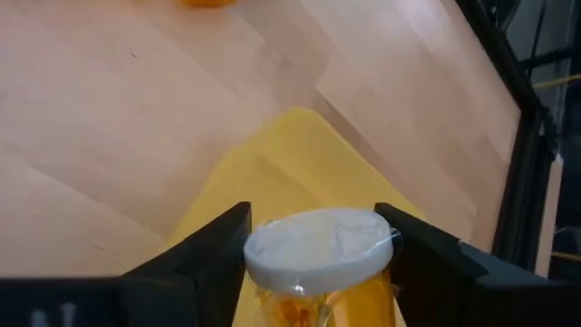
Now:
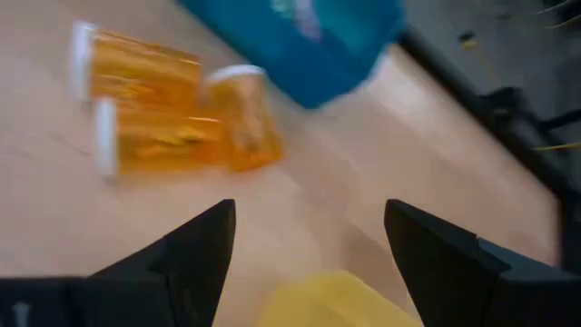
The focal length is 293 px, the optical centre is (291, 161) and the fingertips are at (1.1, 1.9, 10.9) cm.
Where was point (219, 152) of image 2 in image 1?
out of view
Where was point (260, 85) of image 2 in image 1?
out of view
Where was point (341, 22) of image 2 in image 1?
out of view
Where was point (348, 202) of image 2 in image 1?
[317, 68]
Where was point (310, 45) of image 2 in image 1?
out of view
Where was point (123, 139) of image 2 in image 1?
out of view
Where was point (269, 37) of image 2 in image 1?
out of view
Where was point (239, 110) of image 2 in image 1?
out of view
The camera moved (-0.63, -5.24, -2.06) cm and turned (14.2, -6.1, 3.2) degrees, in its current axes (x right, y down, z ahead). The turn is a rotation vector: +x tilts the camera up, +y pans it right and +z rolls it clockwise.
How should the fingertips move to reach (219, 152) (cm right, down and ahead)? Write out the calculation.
Match in image 1: out of view, so can't triangulate
Depth by eye ≈ 20.8 cm
Right of the camera = (x - centre x) * depth / focal length = (219 - 291) * 20.8 / 293 = -5.1 cm
Down from the camera = (y - centre y) * depth / focal length = (152 - 161) * 20.8 / 293 = -0.6 cm
Offset = (right, down, depth) - fingertips = (-5.1, -0.6, 20.8) - (1.1, 1.9, 10.9) = (-6.2, -2.5, 9.9) cm
Is that point where the fingertips would close? no
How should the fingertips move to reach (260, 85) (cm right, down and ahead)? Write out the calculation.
Match in image 1: out of view, so can't triangulate
Depth by eye ≈ 20.5 cm
Right of the camera = (x - centre x) * depth / focal length = (260 - 291) * 20.5 / 293 = -2.2 cm
Down from the camera = (y - centre y) * depth / focal length = (85 - 161) * 20.5 / 293 = -5.3 cm
Offset = (right, down, depth) - fingertips = (-2.2, -5.3, 20.5) - (1.1, 1.9, 10.9) = (-3.3, -7.2, 9.6) cm
Is that point where the fingertips would close? no
